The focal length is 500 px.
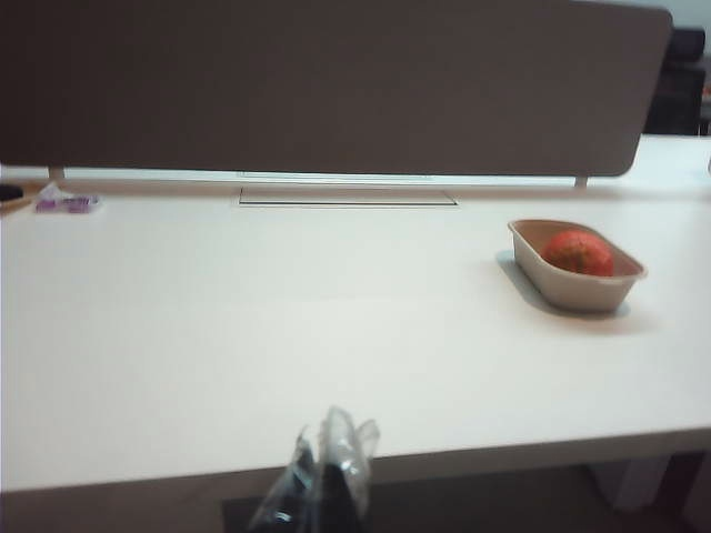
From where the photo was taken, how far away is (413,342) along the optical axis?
464 mm

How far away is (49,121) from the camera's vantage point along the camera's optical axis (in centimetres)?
82.2

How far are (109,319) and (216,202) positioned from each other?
377 mm

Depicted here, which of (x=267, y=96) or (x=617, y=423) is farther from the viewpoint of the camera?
(x=267, y=96)

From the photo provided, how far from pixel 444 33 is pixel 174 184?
0.536 meters

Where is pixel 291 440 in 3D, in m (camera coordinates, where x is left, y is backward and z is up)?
(0.050, -0.344, -0.117)

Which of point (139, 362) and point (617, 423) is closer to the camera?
point (617, 423)

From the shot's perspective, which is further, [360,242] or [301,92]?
[301,92]

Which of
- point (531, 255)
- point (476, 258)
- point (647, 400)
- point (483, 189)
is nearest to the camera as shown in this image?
point (647, 400)

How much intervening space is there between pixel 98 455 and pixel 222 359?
12.2cm

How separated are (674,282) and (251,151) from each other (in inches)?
26.82

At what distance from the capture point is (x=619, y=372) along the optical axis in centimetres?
43.5

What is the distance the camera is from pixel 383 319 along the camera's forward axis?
50.1 centimetres

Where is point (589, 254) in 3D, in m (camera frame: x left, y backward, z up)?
(-0.230, -0.519, 0.013)

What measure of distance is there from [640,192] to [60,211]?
3.390ft

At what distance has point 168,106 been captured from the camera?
2.751 feet

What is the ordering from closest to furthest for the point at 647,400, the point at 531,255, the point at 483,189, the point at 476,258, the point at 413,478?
the point at 413,478 < the point at 647,400 < the point at 531,255 < the point at 476,258 < the point at 483,189

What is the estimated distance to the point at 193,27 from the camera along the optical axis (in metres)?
0.789

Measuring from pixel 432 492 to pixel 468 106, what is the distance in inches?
29.05

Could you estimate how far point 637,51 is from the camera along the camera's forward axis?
94.1 centimetres

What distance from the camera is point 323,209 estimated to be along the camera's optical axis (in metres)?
0.818

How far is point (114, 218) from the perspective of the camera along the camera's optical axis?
731 millimetres

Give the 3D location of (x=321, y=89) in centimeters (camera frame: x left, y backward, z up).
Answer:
(7.4, -86.6, 30.6)
